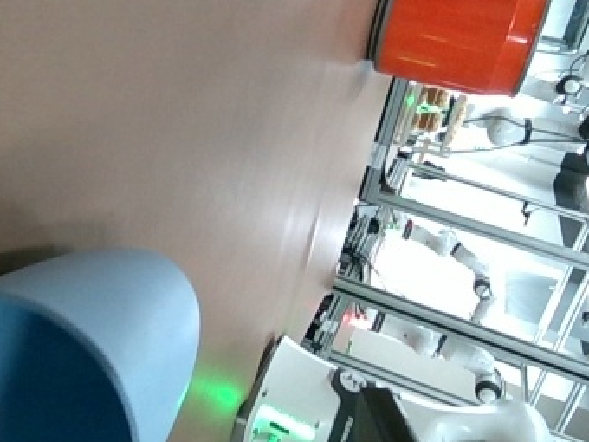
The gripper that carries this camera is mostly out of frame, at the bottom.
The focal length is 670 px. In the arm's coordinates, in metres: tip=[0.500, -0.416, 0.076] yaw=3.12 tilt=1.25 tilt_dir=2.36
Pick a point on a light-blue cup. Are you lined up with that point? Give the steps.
Light-blue cup: pixel (84, 337)
Spot straight below the gripper: (121, 405)
Error right in the image ≈ 0.008 m (as if seen from straight overhead; perspective puts the point's pixel left of the landing spot)
Error up in the image ≈ 0.010 m
Image right, in the arm's axes = (cos(yaw), sin(yaw)) = (cos(3.12), sin(3.12)) = (-1.000, 0.022)
Image up, in the arm's axes = (-sin(yaw), cos(yaw)) = (-0.022, -1.000)
Move = error right · image right + error up · image up = 0.008 · (-1.000, 0.022) + 0.010 · (-0.022, -1.000) = (-0.008, -0.010) m
New position = tip + move = (0.500, -0.416) + (-0.008, -0.010) = (0.492, -0.426) m
Length of the move = √((-0.008)² + (-0.010)²) = 0.013 m
Lined up (within 0.02 m)? 0.013 < 0.02, so yes
